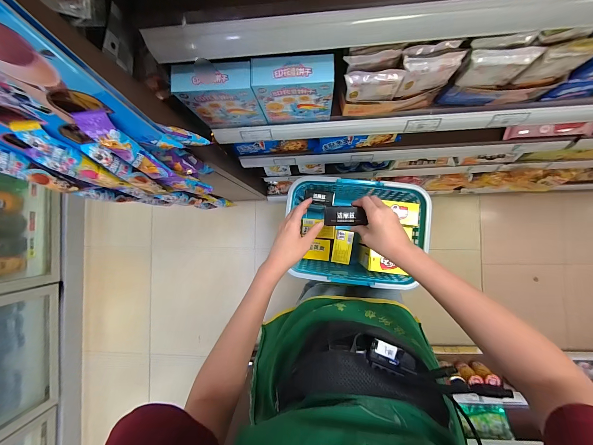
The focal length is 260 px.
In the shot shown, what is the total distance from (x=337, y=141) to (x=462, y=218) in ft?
3.353

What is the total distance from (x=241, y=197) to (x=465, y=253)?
118.4 cm

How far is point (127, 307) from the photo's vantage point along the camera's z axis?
1.530 meters

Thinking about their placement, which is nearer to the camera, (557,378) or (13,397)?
(557,378)

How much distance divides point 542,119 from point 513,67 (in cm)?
18.4

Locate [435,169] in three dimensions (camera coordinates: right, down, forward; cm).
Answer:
(50.1, -19.2, 94.3)

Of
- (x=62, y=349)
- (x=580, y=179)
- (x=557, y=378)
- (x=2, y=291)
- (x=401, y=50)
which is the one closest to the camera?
(x=557, y=378)

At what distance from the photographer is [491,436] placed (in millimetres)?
853

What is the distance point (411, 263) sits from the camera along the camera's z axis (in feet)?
1.377

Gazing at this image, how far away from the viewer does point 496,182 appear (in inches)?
39.58

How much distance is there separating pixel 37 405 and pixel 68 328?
1.082 ft

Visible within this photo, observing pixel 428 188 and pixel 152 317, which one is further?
pixel 152 317

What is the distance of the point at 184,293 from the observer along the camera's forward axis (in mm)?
1464

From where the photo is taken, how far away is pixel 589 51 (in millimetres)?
356

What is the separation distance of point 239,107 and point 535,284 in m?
1.620

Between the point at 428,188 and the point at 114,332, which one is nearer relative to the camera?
the point at 428,188

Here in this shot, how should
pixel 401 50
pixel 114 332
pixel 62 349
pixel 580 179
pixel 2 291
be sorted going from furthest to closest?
1. pixel 114 332
2. pixel 62 349
3. pixel 2 291
4. pixel 580 179
5. pixel 401 50

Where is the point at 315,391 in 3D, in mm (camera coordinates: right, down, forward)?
(27, 237, 366)

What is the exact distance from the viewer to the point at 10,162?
343mm

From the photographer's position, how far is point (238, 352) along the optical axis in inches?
15.39

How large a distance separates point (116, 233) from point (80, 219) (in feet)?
0.568

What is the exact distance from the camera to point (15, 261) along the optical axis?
1216 mm

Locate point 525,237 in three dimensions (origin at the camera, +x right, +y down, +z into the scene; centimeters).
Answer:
(116.9, 7.4, 133.7)
